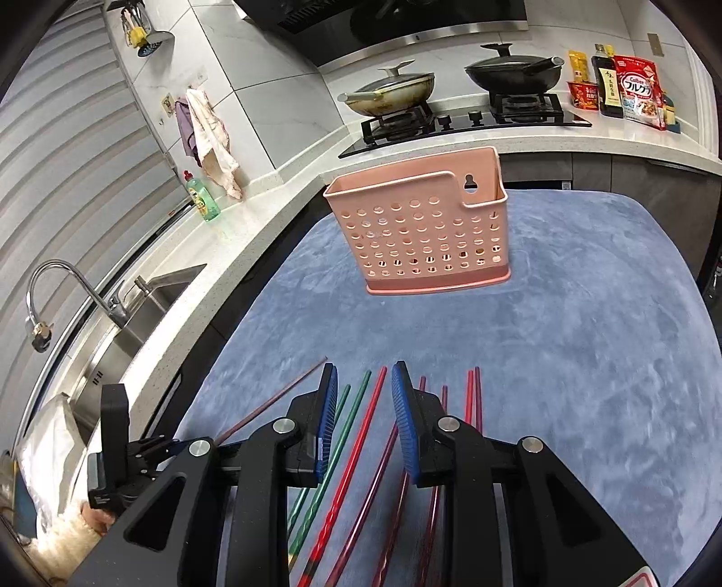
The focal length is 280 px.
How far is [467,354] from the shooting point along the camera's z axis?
254 mm

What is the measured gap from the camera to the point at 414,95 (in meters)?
0.662

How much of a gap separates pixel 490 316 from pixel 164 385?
472 millimetres

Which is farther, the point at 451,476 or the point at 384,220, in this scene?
the point at 384,220

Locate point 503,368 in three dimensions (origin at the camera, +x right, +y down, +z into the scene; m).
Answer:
(0.128, 0.059, 0.229)

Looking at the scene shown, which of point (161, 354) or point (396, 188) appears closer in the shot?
point (396, 188)

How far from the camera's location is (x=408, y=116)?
770mm

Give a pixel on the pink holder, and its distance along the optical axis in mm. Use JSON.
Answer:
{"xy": [424, 235], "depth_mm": 278}

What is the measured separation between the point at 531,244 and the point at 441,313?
0.167 metres

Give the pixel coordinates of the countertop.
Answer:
(587,140)

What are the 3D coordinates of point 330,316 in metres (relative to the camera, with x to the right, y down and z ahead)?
(-0.042, 0.017, 0.362)

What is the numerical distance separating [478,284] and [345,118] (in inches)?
46.01

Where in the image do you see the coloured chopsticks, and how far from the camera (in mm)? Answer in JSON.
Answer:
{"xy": [363, 431], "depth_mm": 235}

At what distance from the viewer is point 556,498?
1.84 inches

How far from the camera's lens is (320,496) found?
0.658 feet

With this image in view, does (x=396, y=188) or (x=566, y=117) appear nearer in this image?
(x=396, y=188)

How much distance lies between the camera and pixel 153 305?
2.238 feet

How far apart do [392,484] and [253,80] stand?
1025 mm

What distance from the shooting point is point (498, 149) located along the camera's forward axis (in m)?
0.515

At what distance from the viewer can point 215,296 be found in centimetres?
45.1
